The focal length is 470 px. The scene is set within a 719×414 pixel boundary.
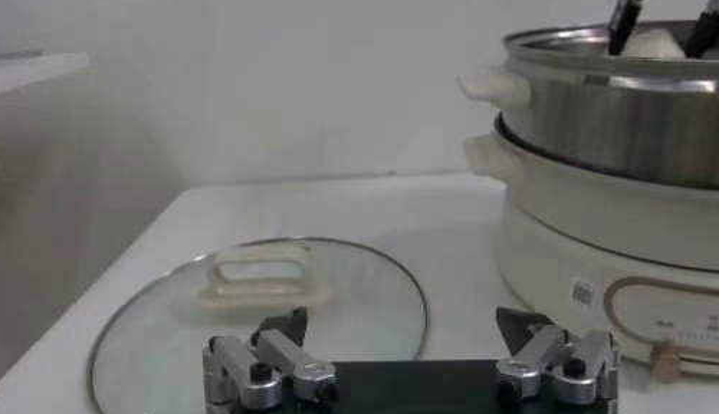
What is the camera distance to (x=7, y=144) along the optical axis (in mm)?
726

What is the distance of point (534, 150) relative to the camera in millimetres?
343

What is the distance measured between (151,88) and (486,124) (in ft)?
1.607

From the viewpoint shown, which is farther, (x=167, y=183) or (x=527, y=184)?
(x=167, y=183)

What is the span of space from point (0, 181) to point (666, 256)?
2.903ft

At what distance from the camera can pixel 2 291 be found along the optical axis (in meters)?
0.830

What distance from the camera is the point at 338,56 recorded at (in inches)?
25.99

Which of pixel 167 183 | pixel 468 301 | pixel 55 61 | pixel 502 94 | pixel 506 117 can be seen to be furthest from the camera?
pixel 167 183

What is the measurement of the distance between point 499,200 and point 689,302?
33.9 centimetres

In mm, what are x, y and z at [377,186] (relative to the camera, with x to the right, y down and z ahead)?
(27, -31, 696)

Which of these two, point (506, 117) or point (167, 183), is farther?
point (167, 183)

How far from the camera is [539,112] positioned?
0.331 metres

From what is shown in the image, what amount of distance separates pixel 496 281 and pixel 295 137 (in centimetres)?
38.5

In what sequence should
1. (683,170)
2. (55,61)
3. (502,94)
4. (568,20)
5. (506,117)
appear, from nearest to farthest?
(683,170)
(502,94)
(506,117)
(55,61)
(568,20)

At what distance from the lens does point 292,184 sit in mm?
722

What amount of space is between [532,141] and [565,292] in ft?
0.384

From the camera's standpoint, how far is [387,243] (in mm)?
541

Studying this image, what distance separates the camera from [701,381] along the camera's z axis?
0.325 meters

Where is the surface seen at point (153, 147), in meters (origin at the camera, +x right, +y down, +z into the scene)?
(-0.311, -0.090, 0.724)

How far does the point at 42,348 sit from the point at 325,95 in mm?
451

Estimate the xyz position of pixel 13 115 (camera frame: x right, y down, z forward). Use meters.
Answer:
(-0.508, -0.134, 0.708)

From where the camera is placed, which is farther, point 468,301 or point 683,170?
point 468,301

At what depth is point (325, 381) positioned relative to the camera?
0.159 metres
